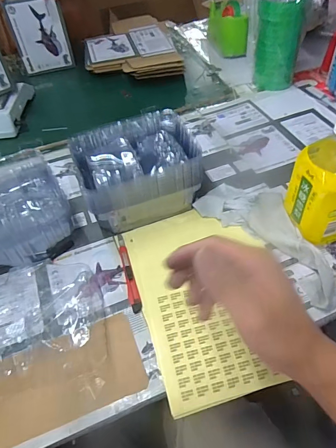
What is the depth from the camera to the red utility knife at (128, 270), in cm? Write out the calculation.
Opposite edges: (118, 236), (139, 312)
True size across the view ≈ 12.7 cm
Size in pixels = √((139 − 118)² + (312 − 236)²) = 79 px
Focal length ≈ 340 px
Depth = focal length × true size ÷ size in pixels = 340 × 12.7 ÷ 79 = 54.7 cm
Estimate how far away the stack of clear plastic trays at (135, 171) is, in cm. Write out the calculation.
Opposite edges: (81, 190), (201, 150)
True size across the view ≈ 23.1 cm
Size in pixels = √((201 − 81)² + (190 − 150)²) = 126 px
Depth = focal length × true size ÷ size in pixels = 340 × 23.1 ÷ 126 = 62.3 cm
